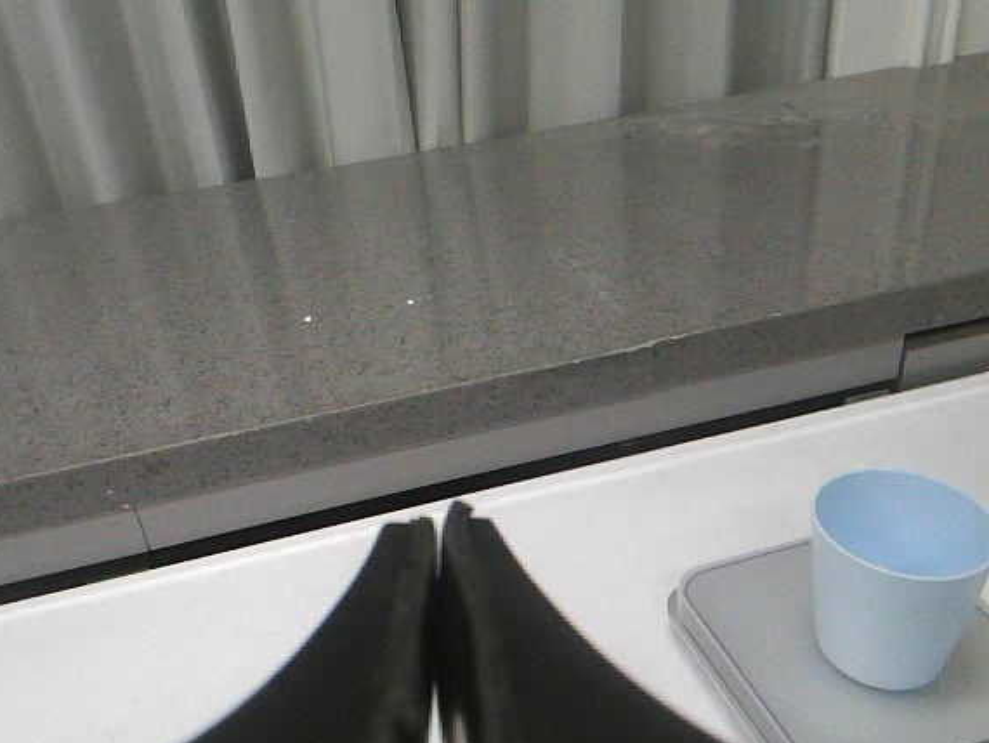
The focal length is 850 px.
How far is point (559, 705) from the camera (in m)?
0.072
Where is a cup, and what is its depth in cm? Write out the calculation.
Pixel: (897, 539)
Edges: (900, 473), (900, 690)
Size in the image = 690 − 473 = 217 px
Physical size ≈ 10.0 cm
Depth = focal length × physical size ÷ size in the image = 850 × 10.0 ÷ 217 = 39.2 cm
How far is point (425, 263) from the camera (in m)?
0.783
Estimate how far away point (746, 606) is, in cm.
45.9
